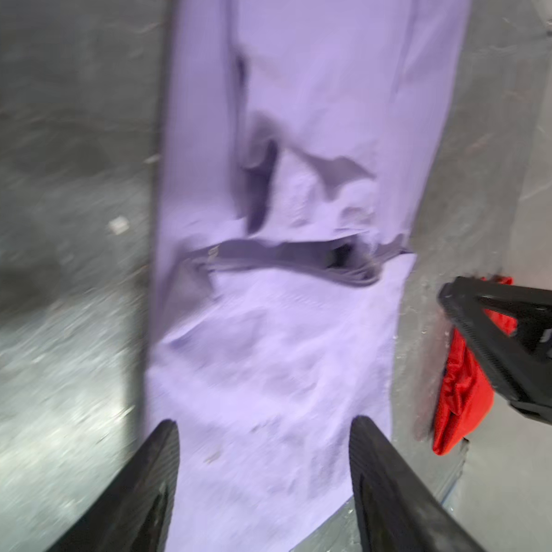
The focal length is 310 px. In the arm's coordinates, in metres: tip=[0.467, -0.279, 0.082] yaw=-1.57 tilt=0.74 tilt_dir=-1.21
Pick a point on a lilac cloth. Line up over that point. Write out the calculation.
Lilac cloth: at (310, 89)
Going straight down, the gripper lands at: (188, 372)
Error right in the picture ≈ 0.066 m
Error up in the picture ≈ 0.112 m
Picture right, in the arm's axes = (cos(yaw), sin(yaw)) = (cos(-1.57), sin(-1.57)) = (0.001, -1.000)
Picture up, in the arm's axes = (-sin(yaw), cos(yaw)) = (1.000, 0.001)
Move = error right × picture right + error up × picture up = 0.066 × (0.001, -1.000) + 0.112 × (1.000, 0.001) = (0.112, -0.066) m
Goal = tip + move = (0.467, -0.279) + (0.112, -0.066) = (0.579, -0.345) m
Distance to move = √(0.112² + (-0.066)²) = 0.130 m
Lined up before moving (within 0.02 m)? 0.130 ≥ 0.02, so no
